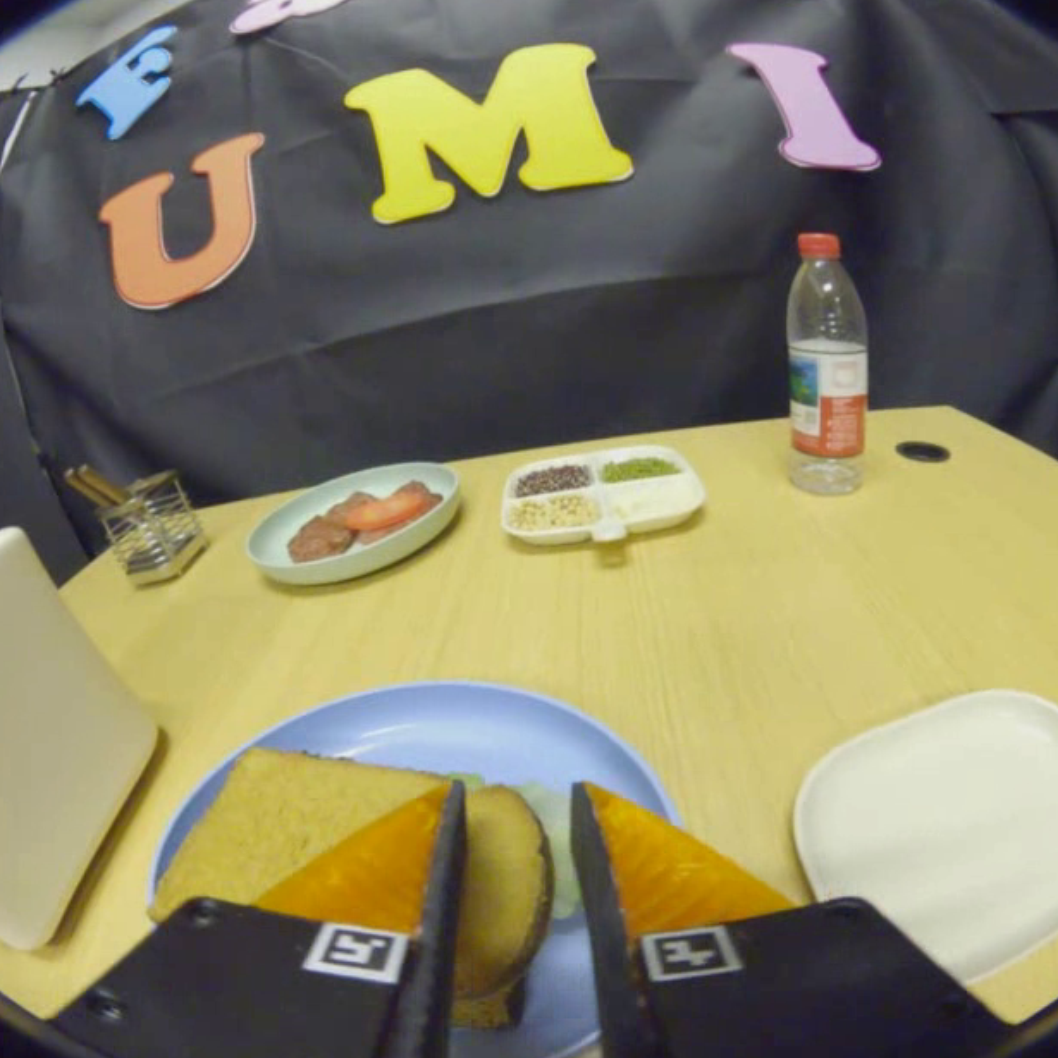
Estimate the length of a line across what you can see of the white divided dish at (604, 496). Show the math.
Real size ≈ 16.9 cm
Opposite edges: (499, 513), (701, 480)
Apparent size = √((701 − 499)² + (513 − 480)²) = 205 px
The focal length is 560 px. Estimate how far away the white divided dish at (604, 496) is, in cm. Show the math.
Distance = focal length × real size ÷ apparent size = 560 × 16.9 ÷ 205 = 46.2 cm
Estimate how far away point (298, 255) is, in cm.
62.7
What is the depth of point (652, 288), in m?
0.650
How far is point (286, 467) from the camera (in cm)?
76.3
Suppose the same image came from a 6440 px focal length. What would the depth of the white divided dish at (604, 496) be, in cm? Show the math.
Distance = focal length × real size ÷ apparent size = 6440 × 16.9 ÷ 205 = 530.9 cm
